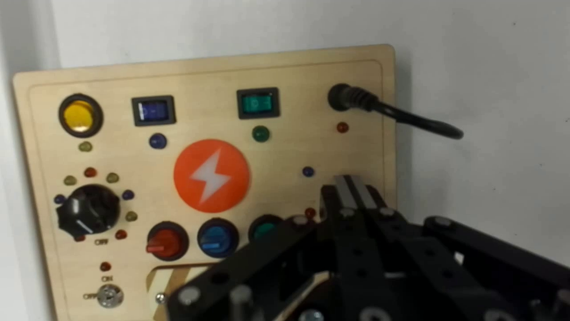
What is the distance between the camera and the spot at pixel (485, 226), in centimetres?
Estimated at 20.0 centimetres.
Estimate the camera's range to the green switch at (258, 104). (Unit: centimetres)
About 17.1 centimetres.
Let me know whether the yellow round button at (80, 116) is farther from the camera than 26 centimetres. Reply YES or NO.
NO
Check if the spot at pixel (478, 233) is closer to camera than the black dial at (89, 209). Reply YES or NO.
YES
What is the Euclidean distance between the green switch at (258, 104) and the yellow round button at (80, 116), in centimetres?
Somewhere around 9.6 centimetres.
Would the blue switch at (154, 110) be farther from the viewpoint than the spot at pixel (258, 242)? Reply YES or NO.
YES
